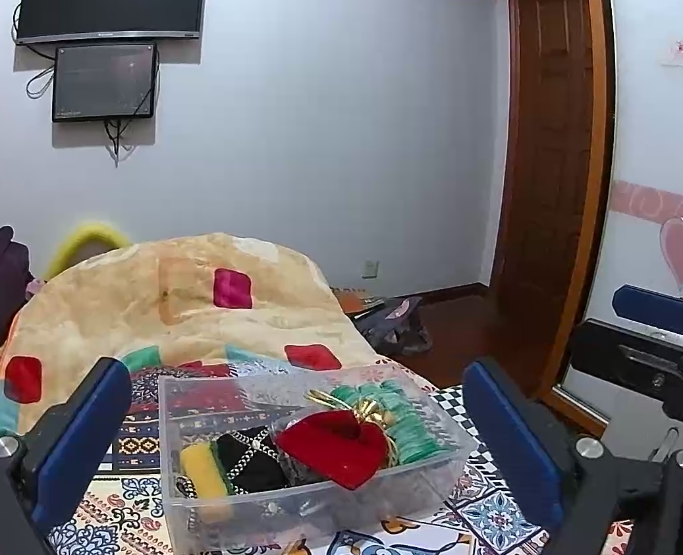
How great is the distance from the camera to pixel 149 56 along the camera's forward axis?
3.896 ft

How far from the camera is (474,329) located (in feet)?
6.87

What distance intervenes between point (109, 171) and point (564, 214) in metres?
2.14

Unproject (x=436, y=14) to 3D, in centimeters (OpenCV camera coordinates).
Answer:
(54.2, -137.2, 177.6)

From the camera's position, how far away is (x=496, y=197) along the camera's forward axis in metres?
2.32

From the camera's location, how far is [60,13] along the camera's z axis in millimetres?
953

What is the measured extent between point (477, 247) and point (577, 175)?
0.81 m

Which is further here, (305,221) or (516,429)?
(305,221)

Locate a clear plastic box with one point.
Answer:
[192,523]

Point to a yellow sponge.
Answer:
(203,469)

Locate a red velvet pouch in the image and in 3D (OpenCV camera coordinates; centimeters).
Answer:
[331, 446], at (-0.5, 13.1, 29.5)

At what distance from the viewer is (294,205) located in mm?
1749

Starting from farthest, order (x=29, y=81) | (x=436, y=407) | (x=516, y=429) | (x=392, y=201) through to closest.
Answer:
(x=392, y=201) > (x=29, y=81) > (x=436, y=407) > (x=516, y=429)

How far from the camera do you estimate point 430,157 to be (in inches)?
79.89

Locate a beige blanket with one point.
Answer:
(192, 301)

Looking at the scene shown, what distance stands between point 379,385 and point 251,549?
0.19 meters

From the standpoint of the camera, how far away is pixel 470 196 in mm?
2259

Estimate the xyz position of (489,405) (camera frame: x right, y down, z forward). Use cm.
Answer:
(4.3, 3.6, 10.6)

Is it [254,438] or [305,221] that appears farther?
[305,221]

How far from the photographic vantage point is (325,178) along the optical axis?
1777mm

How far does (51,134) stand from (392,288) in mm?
1791
